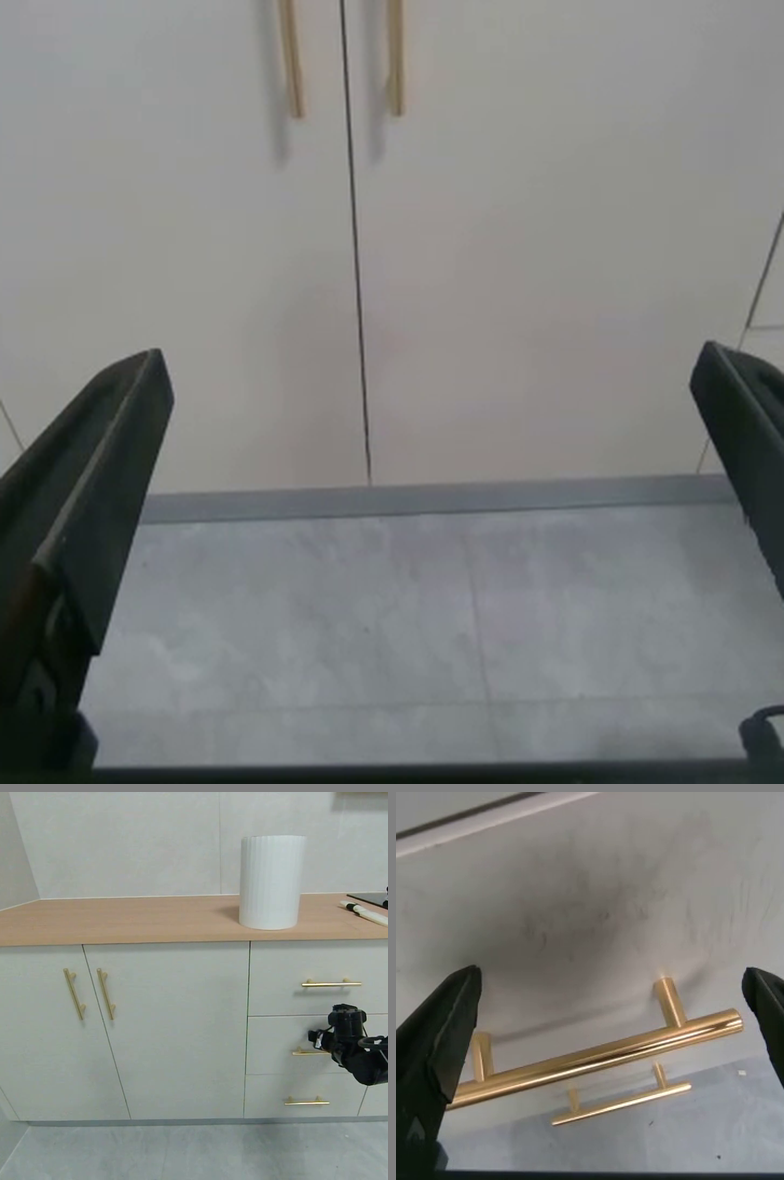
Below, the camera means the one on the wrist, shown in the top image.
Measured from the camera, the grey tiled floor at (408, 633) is 33.9 inches away.
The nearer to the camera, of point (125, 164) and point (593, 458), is point (125, 164).
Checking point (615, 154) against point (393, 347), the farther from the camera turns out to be point (393, 347).
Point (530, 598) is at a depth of 35.1 inches.
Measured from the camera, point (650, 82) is 23.7 inches away.
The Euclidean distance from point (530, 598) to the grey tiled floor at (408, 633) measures 6.4 inches.
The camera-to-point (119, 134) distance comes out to 23.7 inches.
